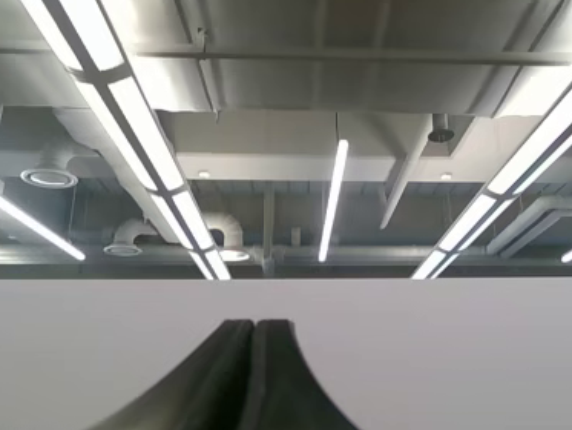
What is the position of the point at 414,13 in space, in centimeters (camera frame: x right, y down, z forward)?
(46.3, -72.5, 209.6)

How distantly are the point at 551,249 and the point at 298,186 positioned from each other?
7.196 feet

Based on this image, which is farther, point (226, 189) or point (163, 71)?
point (226, 189)

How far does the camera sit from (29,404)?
0.531 metres

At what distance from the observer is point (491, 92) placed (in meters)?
2.535

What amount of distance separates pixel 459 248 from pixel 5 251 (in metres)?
3.408

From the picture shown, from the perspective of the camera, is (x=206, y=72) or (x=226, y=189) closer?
(x=206, y=72)

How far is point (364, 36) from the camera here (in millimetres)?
2230

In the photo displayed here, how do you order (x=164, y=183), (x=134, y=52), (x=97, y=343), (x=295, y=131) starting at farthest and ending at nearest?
(x=295, y=131), (x=164, y=183), (x=134, y=52), (x=97, y=343)

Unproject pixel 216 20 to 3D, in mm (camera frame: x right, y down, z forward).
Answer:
(-251, -712, 2181)

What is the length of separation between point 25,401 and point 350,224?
428.2 centimetres

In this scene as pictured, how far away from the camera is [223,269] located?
465.9 centimetres

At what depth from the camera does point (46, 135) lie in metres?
3.478

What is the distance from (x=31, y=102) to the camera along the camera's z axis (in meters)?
2.842

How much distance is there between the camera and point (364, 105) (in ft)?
8.743

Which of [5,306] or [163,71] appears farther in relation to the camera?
[163,71]

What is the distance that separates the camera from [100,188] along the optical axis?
4.718 metres

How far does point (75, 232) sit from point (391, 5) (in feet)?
11.278

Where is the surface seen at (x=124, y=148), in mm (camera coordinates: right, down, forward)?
(-719, -302, 2716)

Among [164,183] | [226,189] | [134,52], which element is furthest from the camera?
[226,189]

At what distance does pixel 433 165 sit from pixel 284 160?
99.4 cm

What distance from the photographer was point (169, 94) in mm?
2630

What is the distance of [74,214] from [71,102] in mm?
2118
